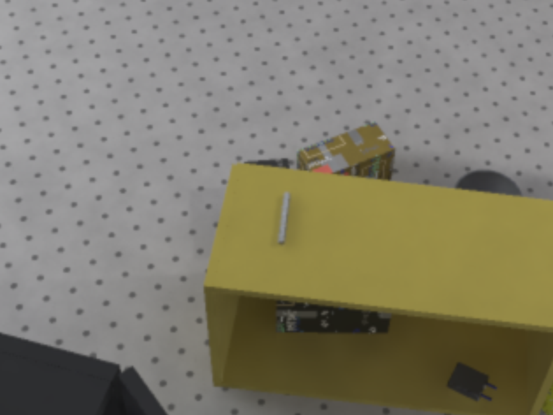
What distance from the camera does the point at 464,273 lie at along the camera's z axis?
119.9 cm

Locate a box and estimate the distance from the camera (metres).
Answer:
[351, 155], 1.530 metres

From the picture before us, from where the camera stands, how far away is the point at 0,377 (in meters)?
0.83

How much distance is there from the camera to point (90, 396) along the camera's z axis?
0.82 meters

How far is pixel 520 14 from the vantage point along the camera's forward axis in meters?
1.84

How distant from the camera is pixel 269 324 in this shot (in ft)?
4.69

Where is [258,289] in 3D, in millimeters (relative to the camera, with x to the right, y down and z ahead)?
(-19, 94, 1187)

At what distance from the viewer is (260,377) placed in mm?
1381

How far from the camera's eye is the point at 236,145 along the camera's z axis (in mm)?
1643

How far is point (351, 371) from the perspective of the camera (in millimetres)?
1384
